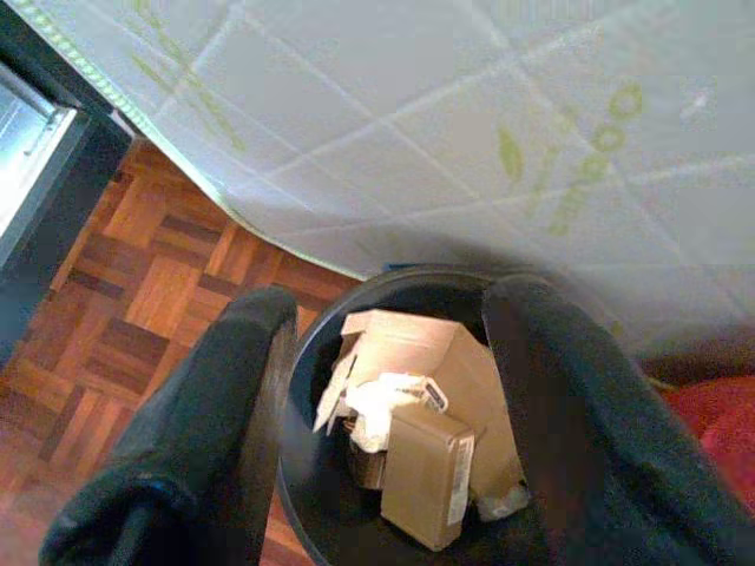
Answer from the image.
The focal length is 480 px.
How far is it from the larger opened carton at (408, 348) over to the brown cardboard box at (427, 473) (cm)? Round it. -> 13 centimeters
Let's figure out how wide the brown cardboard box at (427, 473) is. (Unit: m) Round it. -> 0.09 meters
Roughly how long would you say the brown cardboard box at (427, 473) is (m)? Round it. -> 0.13 meters
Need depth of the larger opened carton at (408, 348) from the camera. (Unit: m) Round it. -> 0.49 meters
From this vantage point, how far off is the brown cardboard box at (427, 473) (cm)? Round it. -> 48 centimeters
